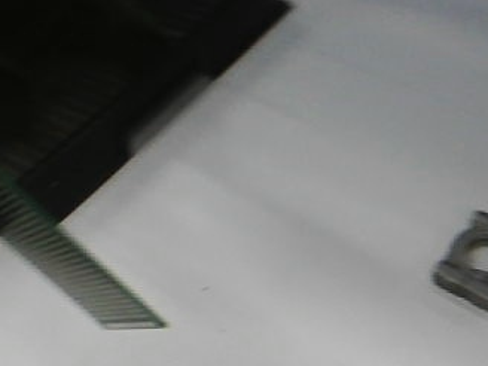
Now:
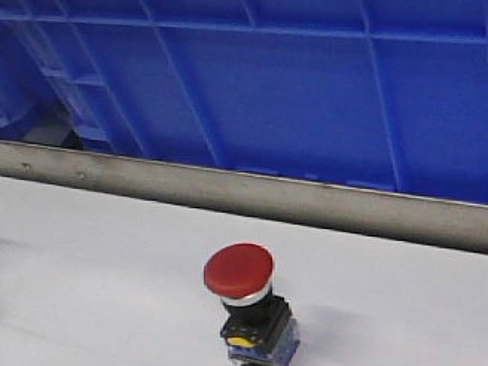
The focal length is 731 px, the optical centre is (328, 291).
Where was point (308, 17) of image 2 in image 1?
out of view
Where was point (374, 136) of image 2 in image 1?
out of view
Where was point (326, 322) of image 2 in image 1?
out of view
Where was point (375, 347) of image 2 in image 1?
out of view
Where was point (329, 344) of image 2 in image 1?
out of view
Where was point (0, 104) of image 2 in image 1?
out of view
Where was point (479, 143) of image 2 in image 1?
out of view
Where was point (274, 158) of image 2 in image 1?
out of view
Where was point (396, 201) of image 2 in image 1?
out of view
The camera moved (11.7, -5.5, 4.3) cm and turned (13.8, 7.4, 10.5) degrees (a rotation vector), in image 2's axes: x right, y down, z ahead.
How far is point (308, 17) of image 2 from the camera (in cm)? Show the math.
In image 1: out of view, so can't triangulate
Depth by eye ≈ 39.3 cm
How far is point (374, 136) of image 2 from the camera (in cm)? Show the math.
In image 1: out of view, so can't triangulate
Depth by eye ≈ 45.0 cm
